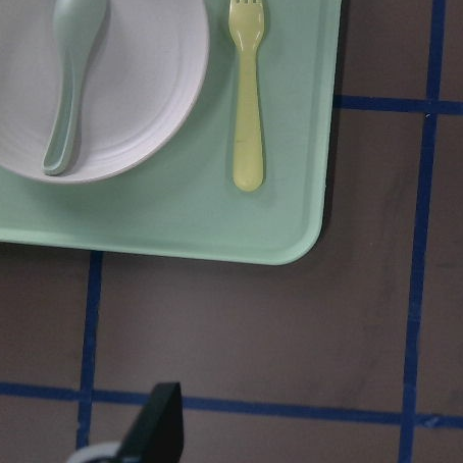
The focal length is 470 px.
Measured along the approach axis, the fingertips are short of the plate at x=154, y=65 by 204 millimeters.
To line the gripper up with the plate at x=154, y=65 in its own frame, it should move 112 millimeters to the left and 151 millimeters up.
